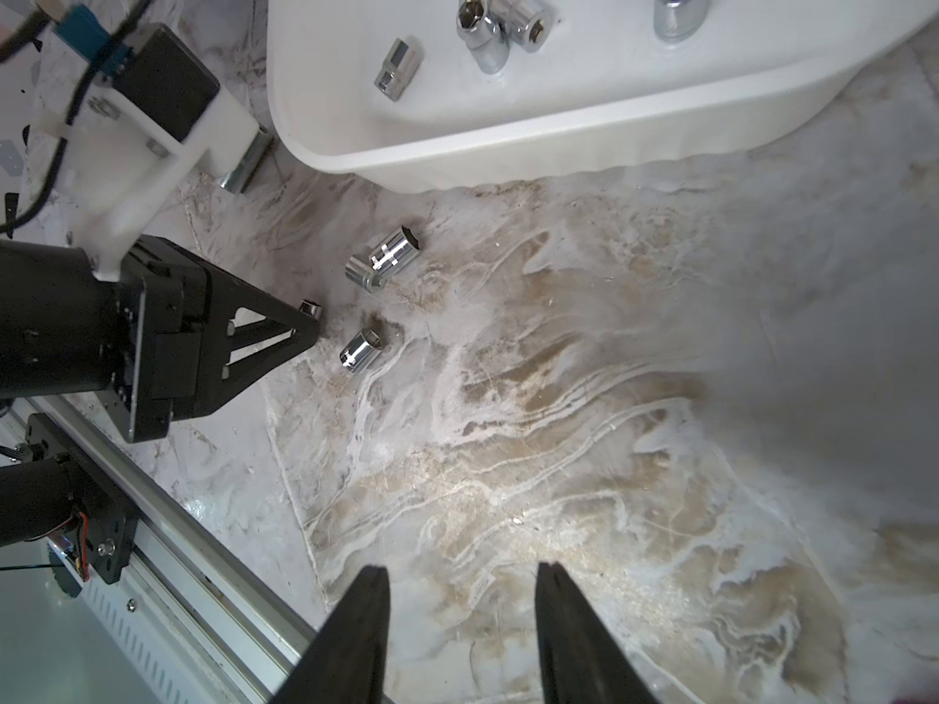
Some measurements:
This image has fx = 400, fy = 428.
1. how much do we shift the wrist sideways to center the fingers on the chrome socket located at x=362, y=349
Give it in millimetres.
left: 59
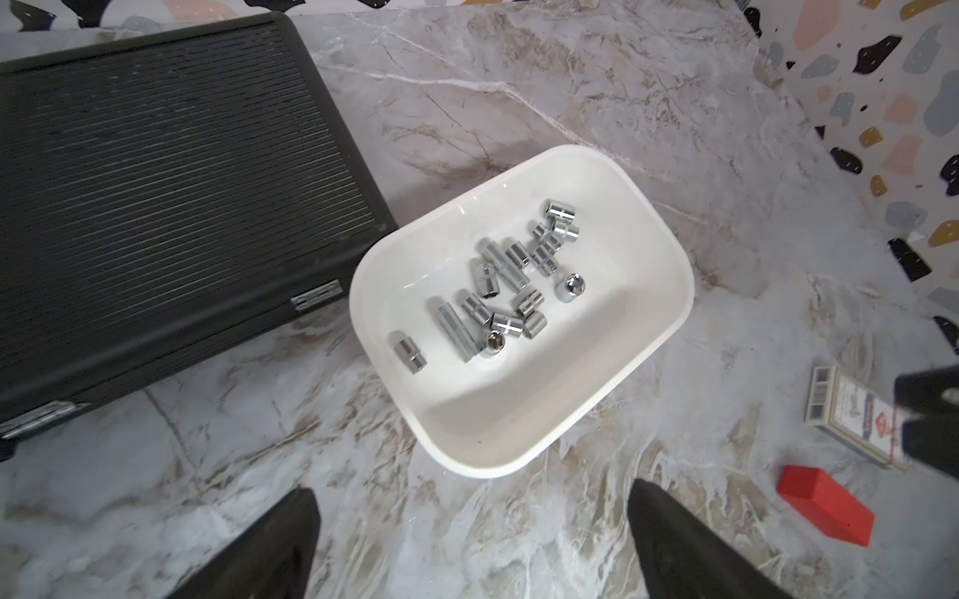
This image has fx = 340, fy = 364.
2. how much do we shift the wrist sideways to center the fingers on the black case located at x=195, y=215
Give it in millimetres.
left: 174
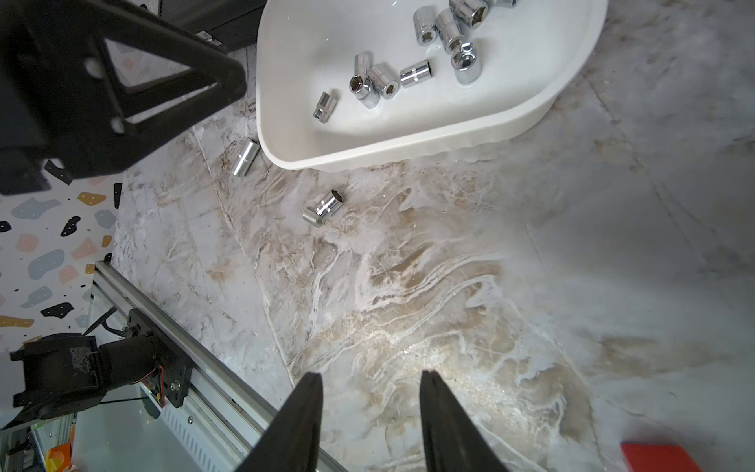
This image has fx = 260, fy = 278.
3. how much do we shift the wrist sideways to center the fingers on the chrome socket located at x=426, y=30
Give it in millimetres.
right: 43
